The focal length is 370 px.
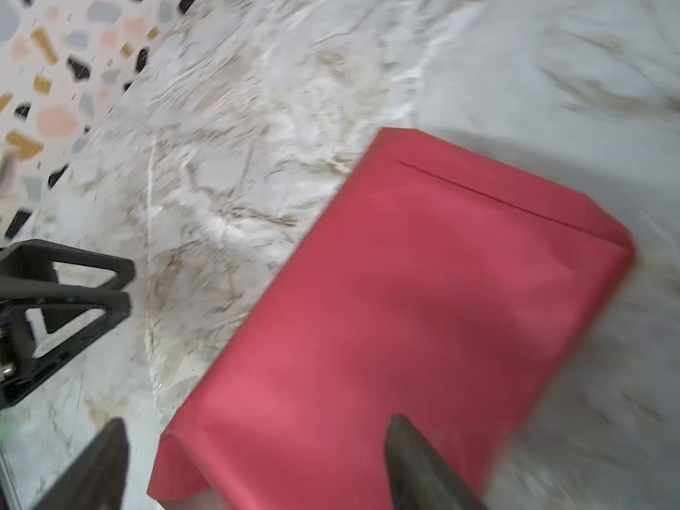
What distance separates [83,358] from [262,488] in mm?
279

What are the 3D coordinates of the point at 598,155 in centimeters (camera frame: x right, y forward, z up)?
(16.6, 28.8, 6.4)

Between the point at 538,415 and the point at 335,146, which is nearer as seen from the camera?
the point at 538,415

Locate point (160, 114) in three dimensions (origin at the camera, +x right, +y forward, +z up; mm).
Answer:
(-258, 483, 189)

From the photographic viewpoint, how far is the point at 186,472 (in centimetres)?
24.2

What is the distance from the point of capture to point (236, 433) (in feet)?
0.637

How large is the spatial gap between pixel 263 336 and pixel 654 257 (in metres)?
0.225

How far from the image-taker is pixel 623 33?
320mm

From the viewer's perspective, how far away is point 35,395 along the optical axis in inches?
13.67

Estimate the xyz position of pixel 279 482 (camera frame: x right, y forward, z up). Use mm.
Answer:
(-30, 180, -98)

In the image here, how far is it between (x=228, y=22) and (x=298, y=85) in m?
0.224

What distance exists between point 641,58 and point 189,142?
1.369ft

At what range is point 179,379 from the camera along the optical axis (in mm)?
307

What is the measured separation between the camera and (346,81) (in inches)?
15.36

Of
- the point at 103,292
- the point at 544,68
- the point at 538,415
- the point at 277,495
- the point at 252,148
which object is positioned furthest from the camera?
the point at 252,148

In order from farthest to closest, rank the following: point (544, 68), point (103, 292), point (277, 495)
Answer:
point (544, 68) → point (103, 292) → point (277, 495)

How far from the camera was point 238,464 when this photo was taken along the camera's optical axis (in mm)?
187

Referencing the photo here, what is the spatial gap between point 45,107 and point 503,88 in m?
0.641

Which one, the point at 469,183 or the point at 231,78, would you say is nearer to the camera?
the point at 469,183

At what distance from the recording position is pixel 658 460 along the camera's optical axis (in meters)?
0.222

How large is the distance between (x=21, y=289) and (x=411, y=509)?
0.202m

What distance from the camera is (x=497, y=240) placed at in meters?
0.195

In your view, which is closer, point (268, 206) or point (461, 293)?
point (461, 293)
